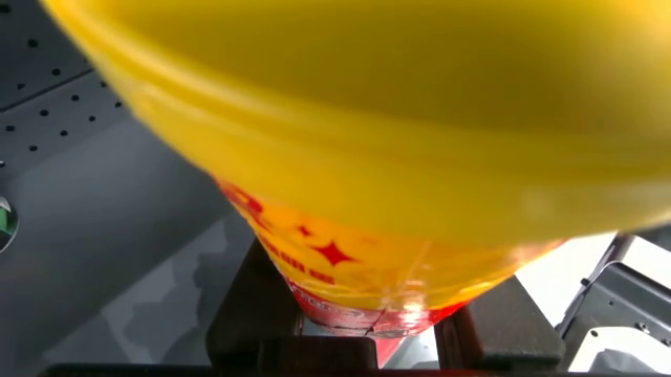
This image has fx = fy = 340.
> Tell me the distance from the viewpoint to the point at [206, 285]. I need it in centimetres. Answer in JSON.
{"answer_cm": 24.2}
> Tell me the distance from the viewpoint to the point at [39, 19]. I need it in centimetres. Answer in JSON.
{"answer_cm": 25.2}
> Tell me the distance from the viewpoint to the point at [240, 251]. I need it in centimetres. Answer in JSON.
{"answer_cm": 25.8}
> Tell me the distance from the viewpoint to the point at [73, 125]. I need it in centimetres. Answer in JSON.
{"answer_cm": 28.8}
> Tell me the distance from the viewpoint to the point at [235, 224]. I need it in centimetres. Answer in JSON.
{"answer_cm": 27.1}
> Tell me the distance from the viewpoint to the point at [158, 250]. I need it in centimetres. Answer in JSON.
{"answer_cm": 25.0}
